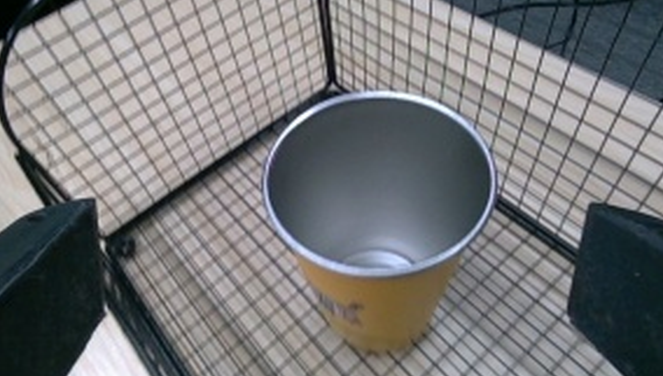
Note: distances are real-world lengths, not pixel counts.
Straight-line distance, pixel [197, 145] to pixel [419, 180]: nineteen centimetres.
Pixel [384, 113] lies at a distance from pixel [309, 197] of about five centimetres.
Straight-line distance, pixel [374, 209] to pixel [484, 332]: nine centimetres.
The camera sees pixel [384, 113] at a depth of twenty-two centimetres.
